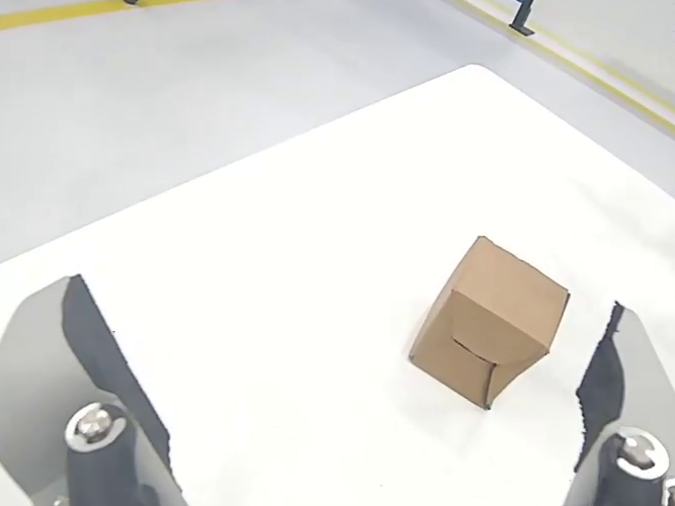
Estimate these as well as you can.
Prompt: Say the depth of the cardboard located at (491, 325). In inches, please. Digits only.
Response: 13.1

Prompt: I need the width of the cardboard located at (491, 325). In inches, please. Digits only.
Response: 3.2

